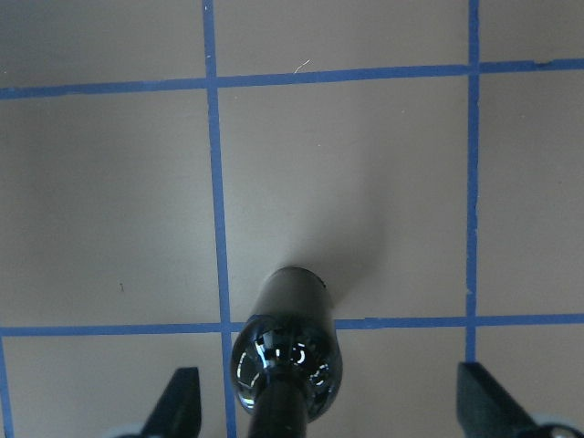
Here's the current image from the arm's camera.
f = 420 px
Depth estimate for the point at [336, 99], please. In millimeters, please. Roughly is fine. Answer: About 391 millimeters
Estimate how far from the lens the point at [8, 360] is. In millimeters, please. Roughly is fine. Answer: About 437 millimeters
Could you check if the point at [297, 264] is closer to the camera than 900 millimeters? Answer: Yes
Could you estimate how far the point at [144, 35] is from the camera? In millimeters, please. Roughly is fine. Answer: About 392 millimeters
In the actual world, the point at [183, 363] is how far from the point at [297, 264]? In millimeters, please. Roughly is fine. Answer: About 155 millimeters
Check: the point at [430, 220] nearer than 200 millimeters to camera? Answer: No
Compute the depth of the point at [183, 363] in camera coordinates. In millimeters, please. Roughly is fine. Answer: About 428 millimeters
